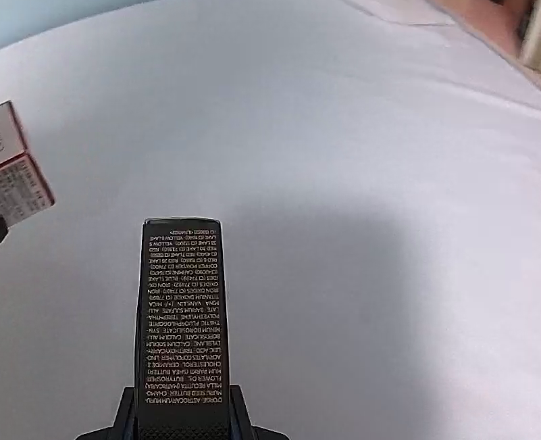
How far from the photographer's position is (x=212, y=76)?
0.345m

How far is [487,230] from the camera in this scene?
0.259 metres

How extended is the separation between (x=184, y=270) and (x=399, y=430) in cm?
13.4

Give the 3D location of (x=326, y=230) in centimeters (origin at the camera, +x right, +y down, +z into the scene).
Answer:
(3.3, 0.5, 24.4)

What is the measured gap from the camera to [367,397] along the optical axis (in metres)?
0.182

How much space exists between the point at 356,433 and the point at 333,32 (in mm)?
391

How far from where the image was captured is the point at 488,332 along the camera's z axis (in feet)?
0.691

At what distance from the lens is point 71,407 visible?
16.5cm

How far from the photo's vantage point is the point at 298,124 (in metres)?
0.307

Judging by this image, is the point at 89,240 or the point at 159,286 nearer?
the point at 159,286

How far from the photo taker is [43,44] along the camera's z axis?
15.86 inches

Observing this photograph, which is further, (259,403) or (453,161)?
(453,161)

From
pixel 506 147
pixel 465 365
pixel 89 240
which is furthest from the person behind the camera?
pixel 506 147

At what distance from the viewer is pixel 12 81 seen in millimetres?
352

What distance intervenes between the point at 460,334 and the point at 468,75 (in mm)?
309

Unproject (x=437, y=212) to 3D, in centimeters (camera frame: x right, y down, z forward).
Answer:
(11.2, -0.9, 26.2)

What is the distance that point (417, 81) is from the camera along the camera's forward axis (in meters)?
0.368

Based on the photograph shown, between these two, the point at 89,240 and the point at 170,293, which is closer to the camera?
the point at 170,293

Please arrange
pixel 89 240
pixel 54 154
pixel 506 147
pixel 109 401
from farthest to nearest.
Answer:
pixel 506 147, pixel 54 154, pixel 89 240, pixel 109 401

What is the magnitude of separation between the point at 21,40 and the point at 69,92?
7.01 inches

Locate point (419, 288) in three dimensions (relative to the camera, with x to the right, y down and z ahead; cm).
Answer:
(8.6, 3.5, 22.5)

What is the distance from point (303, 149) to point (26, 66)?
0.311 m

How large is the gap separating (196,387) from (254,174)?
0.614 ft
